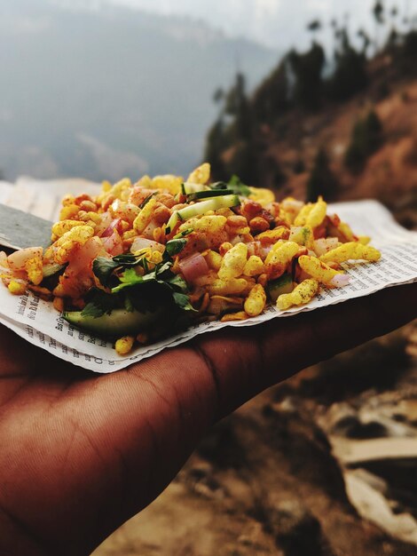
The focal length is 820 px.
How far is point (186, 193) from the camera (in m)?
0.346
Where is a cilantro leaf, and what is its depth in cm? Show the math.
Pixel: (232, 186)
Endpoints: (211, 184), (249, 189)
Span in pixels = √((249 − 211)² + (189 − 184)²) = 38 px
True span ≈ 1.9 cm
Distance = focal length × true span / span in pixels = 820 × 1.9 / 38 = 41.0 cm
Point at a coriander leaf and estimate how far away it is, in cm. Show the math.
Pixel: (99, 303)
Endpoints: (82, 309), (118, 297)
Span in pixels = √((118 − 82)² + (309 − 297)²) = 38 px
True span ≈ 1.4 cm
Distance = focal length × true span / span in pixels = 820 × 1.4 / 38 = 30.2 cm
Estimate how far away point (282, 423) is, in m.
0.435
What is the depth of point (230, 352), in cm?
30.2
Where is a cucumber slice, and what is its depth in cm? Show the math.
Pixel: (115, 321)
Endpoints: (66, 320), (163, 315)
Span in pixels = √((163 − 66)² + (320 − 315)²) = 97 px
True span ≈ 3.6 cm
Distance = focal length × true span / span in pixels = 820 × 3.6 / 97 = 30.4 cm
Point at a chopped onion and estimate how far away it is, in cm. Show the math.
Pixel: (23, 257)
Endpoints: (9, 265), (41, 248)
Span in pixels = √((41 − 9)² + (265 − 248)²) = 36 px
True span ≈ 1.4 cm
Distance = focal length × true span / span in pixels = 820 × 1.4 / 36 = 31.9 cm
